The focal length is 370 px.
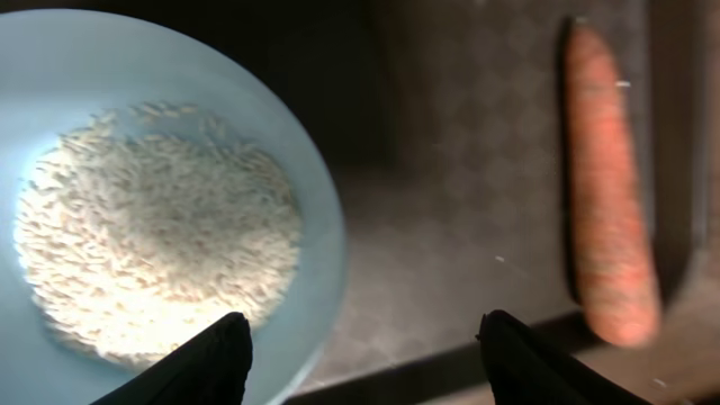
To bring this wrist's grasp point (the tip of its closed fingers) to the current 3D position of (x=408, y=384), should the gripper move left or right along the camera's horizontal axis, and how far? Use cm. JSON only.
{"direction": "right", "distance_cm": 2.2}

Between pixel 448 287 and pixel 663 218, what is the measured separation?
0.107 meters

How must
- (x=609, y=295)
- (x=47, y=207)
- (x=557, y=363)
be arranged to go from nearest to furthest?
1. (x=557, y=363)
2. (x=47, y=207)
3. (x=609, y=295)

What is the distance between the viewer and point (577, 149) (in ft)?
0.487

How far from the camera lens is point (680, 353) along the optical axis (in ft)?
0.645

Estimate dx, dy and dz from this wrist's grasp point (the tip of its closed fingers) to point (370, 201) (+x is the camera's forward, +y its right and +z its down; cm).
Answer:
(5.3, 0.4, -3.4)

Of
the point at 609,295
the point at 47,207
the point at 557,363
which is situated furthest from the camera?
the point at 609,295

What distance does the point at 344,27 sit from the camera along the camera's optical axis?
13.4 centimetres

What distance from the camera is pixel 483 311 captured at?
0.167 m

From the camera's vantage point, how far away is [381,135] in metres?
0.143

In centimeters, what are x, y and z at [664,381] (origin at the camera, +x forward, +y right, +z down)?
(19.9, 16.6, 9.8)

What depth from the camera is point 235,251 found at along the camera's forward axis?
135 millimetres

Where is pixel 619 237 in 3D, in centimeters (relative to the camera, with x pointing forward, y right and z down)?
(14.4, 10.2, 1.4)

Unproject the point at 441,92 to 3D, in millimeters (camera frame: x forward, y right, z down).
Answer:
(144, 31, -44)

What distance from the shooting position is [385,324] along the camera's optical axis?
16.0 centimetres

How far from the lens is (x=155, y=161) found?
4.95 inches

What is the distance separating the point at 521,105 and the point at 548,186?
0.038 m

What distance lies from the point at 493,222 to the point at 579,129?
0.050 m

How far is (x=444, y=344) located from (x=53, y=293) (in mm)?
154

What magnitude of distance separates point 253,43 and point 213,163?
4.5 cm

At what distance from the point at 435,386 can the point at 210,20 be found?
174 millimetres

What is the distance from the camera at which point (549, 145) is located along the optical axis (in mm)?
156

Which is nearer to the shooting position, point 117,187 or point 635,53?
point 117,187

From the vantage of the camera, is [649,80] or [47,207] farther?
[649,80]

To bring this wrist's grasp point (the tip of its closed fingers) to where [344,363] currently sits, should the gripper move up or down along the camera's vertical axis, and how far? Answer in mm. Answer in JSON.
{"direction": "down", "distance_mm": 37}

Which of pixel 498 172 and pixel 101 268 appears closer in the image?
pixel 101 268

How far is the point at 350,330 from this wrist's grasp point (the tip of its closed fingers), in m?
0.066
